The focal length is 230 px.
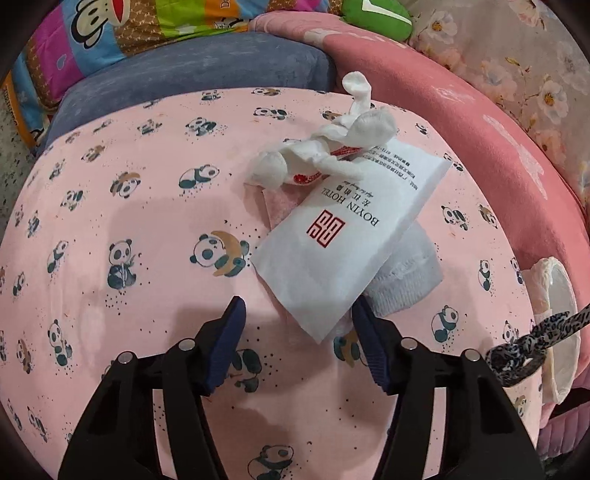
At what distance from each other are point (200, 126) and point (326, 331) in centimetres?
20.8

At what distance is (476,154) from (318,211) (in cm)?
38.4

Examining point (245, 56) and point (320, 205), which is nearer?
point (320, 205)

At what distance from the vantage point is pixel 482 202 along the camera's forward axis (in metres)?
0.21

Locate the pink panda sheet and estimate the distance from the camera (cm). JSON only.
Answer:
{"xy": [129, 221], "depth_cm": 12.9}

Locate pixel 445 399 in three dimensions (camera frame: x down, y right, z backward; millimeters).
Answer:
(108, 99, -103)

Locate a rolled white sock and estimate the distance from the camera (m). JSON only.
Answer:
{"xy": [405, 273], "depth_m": 0.102}

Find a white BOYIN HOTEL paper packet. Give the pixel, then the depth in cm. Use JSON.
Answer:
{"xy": [339, 236], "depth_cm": 10.2}

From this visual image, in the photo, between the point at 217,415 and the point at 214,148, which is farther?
the point at 214,148

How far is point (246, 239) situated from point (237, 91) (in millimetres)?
216

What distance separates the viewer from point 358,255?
0.10 meters

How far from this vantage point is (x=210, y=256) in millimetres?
128

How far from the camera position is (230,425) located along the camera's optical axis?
8.5 centimetres

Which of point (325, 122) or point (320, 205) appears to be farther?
point (325, 122)

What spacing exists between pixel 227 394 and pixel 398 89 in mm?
529

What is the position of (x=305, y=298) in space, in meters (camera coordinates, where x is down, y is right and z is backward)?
(0.026, 0.002, -0.102)

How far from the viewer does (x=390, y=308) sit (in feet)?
0.33

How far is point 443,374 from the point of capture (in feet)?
0.20

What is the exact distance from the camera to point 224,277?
12.4 cm

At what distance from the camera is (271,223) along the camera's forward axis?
5.45 inches
